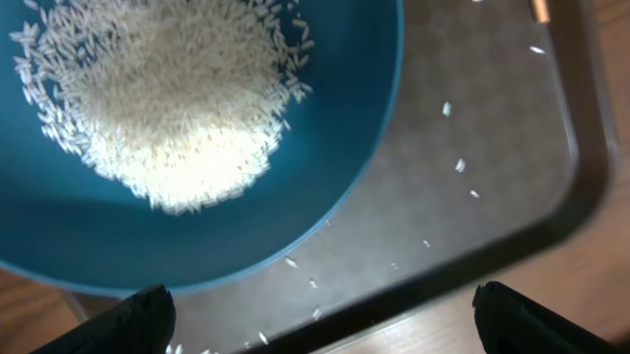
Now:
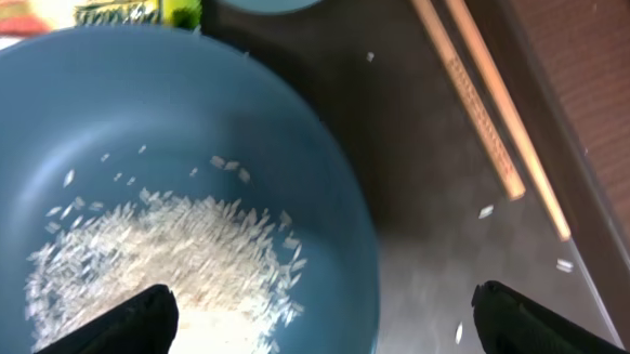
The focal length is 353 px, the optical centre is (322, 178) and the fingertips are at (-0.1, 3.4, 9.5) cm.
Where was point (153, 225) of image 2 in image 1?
[151, 2]
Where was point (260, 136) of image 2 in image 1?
out of view
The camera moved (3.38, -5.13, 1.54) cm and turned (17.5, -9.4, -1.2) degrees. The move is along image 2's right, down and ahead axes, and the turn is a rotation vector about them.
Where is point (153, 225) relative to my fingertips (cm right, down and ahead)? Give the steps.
Match in image 1: (151, 2)
Lens distortion: small
Without the rotation = (151, 2) rotated by (-17.5, 9.4, 1.2) degrees = (232, 126)
Disparity in y = 126 - 225 = -99 px
Pixels from centre = 126 - 178 = -52 px
Depth = (focal length · move down - pixels from centre · move ahead) / disparity = (353 · (-5.13) - (-52) · 1.54) / (-99) = (-1810.89 - (-80.08)) / (-99) = -1730.81 / (-99) = 17.5 cm
Right of the camera = (x - centre x) · depth / focal length = (153 - 322) · 17.5 / 353 = -8.4 cm
Down from the camera = (y - centre y) · depth / focal length = (225 - 178) · 17.5 / 353 = 2.3 cm
From the fingertips = (right, down, depth) - fingertips = (-8.4, 2.3, 17.5) - (-0.1, 3.4, 9.5) = (-8.3, -1.1, 8.0) cm
Is that point where the fingertips would close? no
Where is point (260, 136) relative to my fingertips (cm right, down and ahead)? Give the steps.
Match in image 1: out of view, so can't triangulate
Depth ≈ 16.7 cm
Right of the camera = (x - centre x) · depth / focal length = (260 - 322) · 16.7 / 353 = -2.9 cm
Down from the camera = (y - centre y) · depth / focal length = (136 - 178) · 16.7 / 353 = -2.0 cm
From the fingertips = (right, down, depth) - fingertips = (-2.9, -2.0, 16.7) - (-0.1, 3.4, 9.5) = (-2.8, -5.4, 7.2) cm
Is that point where the fingertips would close? no
